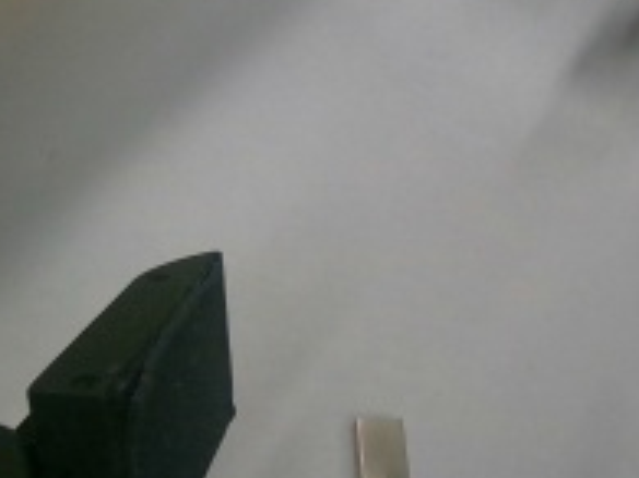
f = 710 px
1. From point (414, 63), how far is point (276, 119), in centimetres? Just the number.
5.8
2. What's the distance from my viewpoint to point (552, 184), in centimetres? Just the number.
23.6
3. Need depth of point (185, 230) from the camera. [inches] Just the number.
7.8
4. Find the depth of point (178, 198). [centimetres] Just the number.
20.3
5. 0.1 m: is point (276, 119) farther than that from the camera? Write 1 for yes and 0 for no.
1
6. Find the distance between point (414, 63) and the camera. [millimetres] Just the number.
251
